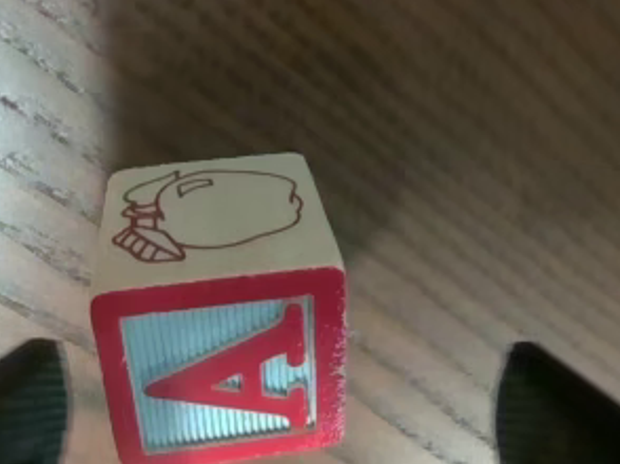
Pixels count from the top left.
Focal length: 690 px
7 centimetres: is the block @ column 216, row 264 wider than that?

Nope.

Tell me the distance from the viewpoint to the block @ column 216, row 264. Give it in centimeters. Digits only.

8.1

